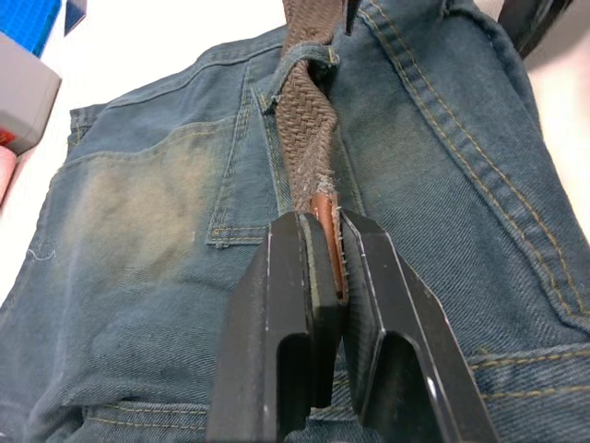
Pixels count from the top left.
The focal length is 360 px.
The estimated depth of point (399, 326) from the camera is 6 cm.
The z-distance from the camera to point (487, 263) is 12 cm.
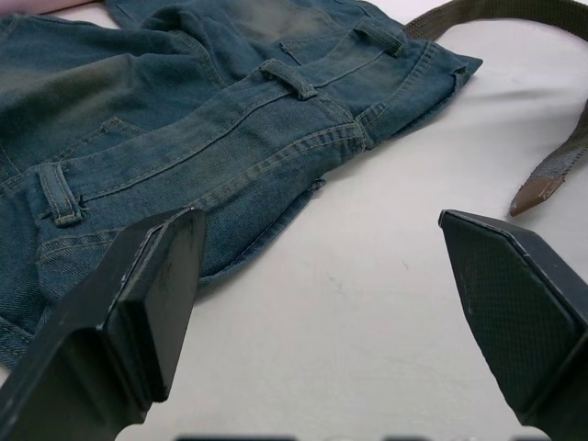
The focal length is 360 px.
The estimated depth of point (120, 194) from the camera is 23 cm.
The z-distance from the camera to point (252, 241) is 22 cm.
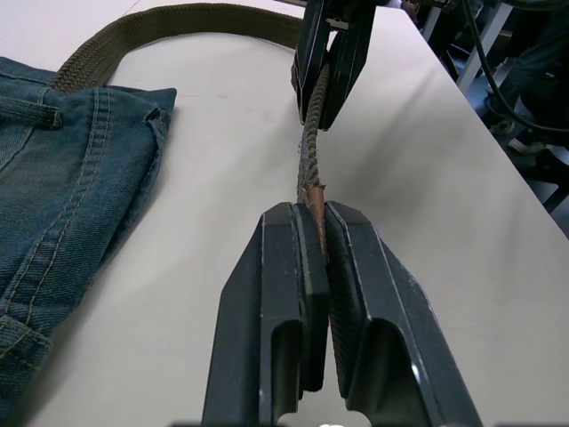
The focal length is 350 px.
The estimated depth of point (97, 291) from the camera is 17 cm.
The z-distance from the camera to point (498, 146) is 29 cm.
